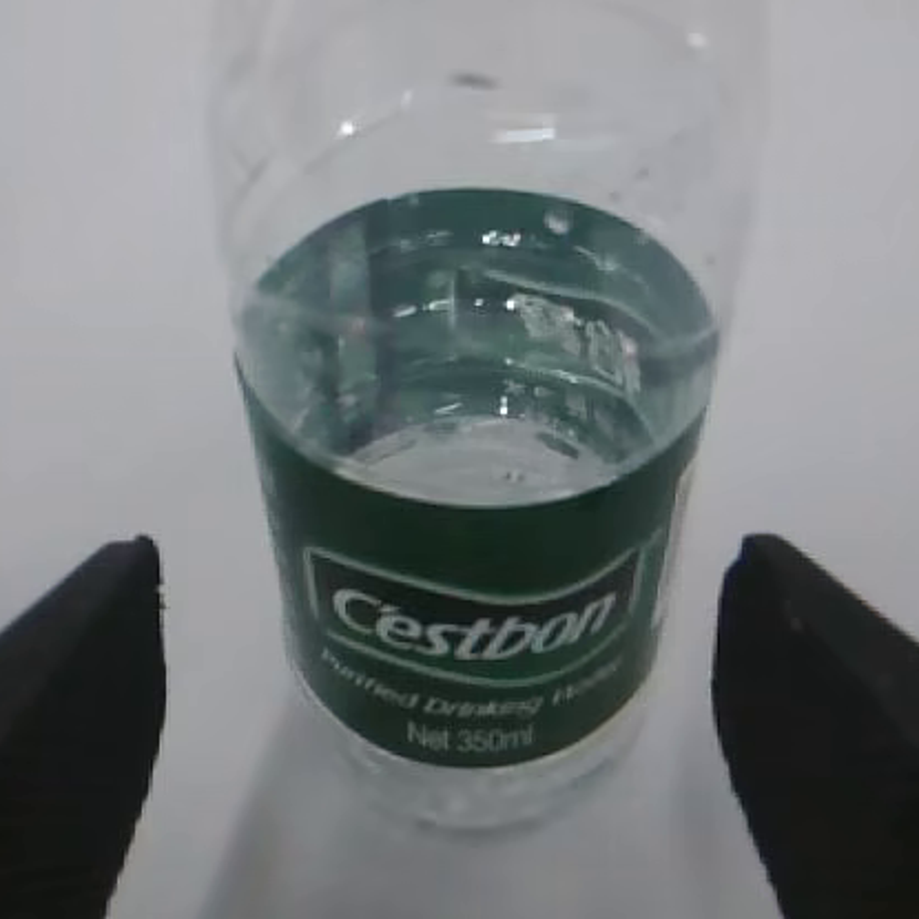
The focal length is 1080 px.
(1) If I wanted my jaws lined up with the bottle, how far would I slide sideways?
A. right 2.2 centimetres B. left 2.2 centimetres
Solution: A
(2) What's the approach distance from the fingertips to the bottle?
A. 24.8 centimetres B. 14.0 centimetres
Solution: A
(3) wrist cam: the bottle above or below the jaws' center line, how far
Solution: up 0.4 centimetres
